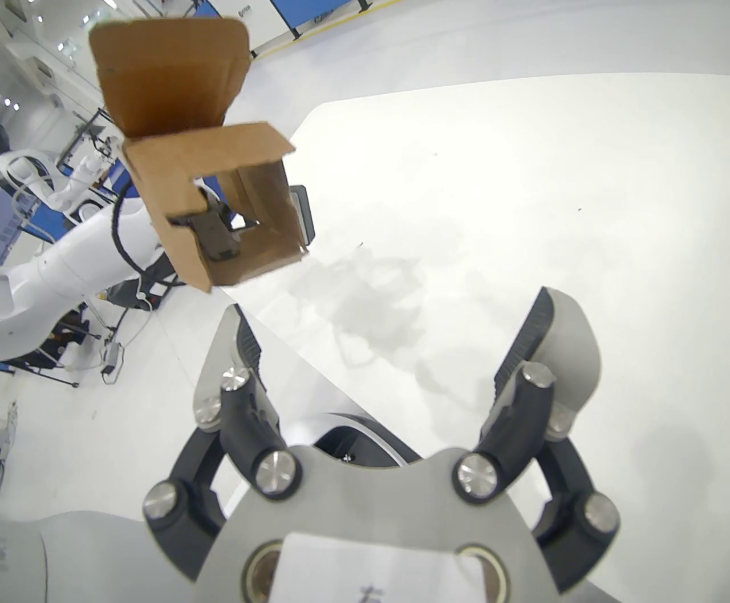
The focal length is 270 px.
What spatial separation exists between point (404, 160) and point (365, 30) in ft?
11.58

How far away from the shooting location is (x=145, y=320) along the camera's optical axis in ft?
7.63

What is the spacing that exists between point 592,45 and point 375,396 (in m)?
2.02

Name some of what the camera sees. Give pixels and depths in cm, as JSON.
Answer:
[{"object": "carton", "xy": [194, 171], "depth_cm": 13.8}]

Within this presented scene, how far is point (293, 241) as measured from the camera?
20.0cm

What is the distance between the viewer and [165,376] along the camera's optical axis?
182.0cm

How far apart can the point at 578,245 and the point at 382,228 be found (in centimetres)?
27.0

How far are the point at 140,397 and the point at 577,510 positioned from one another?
8.488 ft

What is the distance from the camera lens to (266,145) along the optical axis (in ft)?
0.52

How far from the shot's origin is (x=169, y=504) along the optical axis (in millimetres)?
62

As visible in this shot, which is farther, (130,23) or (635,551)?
(635,551)

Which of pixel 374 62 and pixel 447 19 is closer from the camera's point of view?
pixel 447 19

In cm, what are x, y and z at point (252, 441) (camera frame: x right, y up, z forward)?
(-3.0, -3.8, 6.6)

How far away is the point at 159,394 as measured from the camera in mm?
1759

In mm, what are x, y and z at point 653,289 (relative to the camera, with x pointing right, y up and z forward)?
(275, -1, 258)

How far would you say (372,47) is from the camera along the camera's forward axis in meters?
2.58

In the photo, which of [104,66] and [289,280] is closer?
[104,66]

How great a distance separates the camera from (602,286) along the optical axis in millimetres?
280
